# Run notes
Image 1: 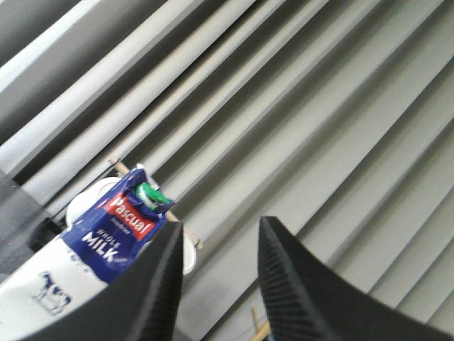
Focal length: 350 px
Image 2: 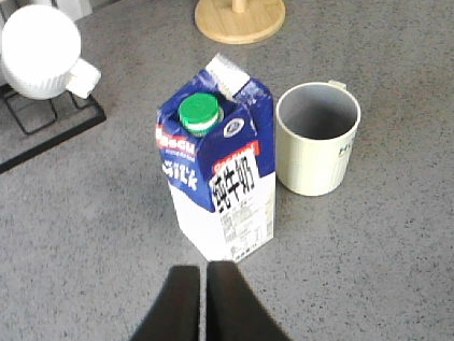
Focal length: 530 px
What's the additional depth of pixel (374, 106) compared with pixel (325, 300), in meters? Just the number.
0.145
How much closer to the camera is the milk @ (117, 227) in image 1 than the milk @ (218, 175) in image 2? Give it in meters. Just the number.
0.098
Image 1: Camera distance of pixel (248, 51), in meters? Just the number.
0.827
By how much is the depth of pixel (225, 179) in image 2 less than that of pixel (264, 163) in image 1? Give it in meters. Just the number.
0.435
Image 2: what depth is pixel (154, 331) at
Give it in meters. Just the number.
0.084
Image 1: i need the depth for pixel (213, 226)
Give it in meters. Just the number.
0.839
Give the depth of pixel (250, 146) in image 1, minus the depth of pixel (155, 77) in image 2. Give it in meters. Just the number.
0.171
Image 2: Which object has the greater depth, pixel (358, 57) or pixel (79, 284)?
pixel (358, 57)
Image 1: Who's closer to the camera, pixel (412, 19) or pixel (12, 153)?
pixel (12, 153)
